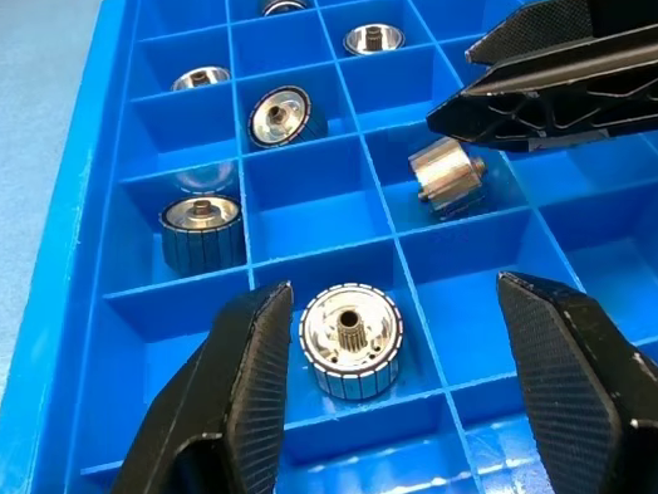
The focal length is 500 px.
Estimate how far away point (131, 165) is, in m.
0.219
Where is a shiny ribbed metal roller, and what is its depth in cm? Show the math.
Location: (352, 326)
Edges: (350, 283), (350, 399)
Size in pixels = 399 - 283 = 116 px
Actual size ~ 3.9 cm
Distance = focal length * actual size / size in pixels = 500 * 3.9 / 116 = 16.8 cm
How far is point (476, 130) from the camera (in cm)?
16.7
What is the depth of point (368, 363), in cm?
16.0
